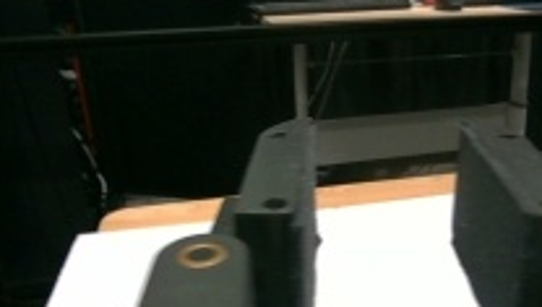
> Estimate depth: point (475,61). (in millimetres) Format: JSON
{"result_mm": 2346}
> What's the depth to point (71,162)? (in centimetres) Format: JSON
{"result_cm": 159.1}
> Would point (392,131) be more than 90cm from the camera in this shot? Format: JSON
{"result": true}
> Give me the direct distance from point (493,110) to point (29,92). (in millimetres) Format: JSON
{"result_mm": 1500}
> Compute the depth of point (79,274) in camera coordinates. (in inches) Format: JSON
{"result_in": 15.7}
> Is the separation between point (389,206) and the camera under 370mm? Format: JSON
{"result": false}
